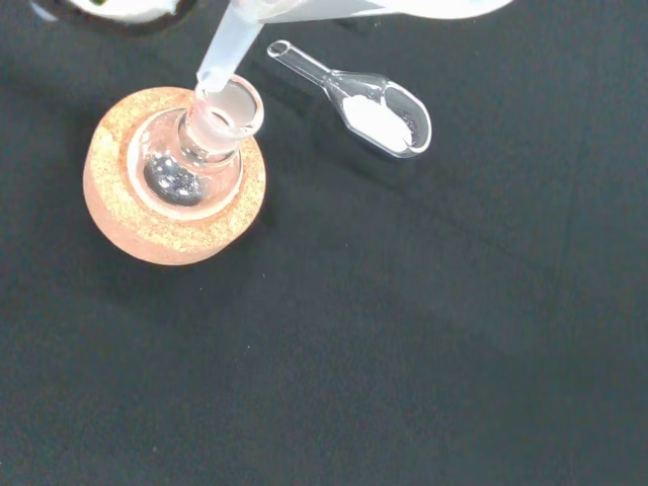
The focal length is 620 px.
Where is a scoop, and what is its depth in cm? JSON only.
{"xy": [379, 110], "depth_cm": 36.4}
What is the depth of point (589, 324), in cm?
41.3
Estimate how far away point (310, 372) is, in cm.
31.5
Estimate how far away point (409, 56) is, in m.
0.399
